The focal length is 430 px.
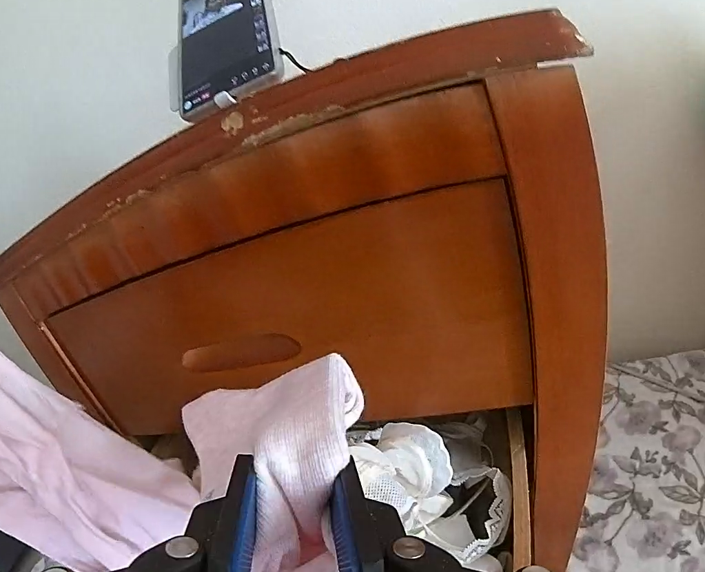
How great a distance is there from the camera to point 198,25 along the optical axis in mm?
260

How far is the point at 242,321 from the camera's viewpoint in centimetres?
26.8

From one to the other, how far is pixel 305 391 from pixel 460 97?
14.5 centimetres

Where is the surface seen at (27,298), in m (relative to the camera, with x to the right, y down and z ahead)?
(-0.283, 0.000, 0.294)

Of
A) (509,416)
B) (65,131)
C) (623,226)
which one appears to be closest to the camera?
(509,416)

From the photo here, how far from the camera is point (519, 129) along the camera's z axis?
0.176 metres

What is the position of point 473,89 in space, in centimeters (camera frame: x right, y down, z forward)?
(5.7, -9.1, 17.3)

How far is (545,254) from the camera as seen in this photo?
201 millimetres

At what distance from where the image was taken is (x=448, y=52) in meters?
0.148

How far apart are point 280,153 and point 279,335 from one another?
0.391 ft

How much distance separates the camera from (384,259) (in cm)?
22.9

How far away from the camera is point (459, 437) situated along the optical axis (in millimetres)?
344

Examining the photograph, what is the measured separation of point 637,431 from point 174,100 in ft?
2.112

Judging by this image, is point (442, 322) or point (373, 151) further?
point (442, 322)

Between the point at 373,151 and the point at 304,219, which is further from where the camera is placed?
the point at 304,219

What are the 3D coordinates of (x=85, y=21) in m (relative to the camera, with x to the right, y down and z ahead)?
(-0.418, -0.480, 0.511)

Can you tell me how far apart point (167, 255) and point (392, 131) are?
157 mm

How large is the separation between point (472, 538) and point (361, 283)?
18.9 centimetres

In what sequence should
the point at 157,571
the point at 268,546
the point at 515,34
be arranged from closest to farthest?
1. the point at 157,571
2. the point at 268,546
3. the point at 515,34

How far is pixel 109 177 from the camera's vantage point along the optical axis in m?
0.203

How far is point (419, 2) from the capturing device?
18.34 inches

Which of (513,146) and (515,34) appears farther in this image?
(513,146)

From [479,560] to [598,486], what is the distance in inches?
12.43
